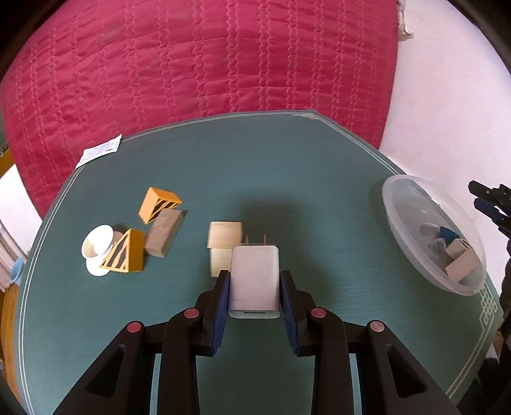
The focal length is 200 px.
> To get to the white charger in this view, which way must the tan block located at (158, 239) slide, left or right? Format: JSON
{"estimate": "right"}
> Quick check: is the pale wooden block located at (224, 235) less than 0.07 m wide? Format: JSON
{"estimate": true}
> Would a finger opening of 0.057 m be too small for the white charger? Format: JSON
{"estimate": false}
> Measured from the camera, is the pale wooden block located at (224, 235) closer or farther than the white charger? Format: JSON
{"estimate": "farther"}
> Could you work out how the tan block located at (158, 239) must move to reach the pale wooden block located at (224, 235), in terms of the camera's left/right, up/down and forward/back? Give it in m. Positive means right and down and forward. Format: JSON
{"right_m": 0.073, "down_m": -0.006, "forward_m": -0.006}
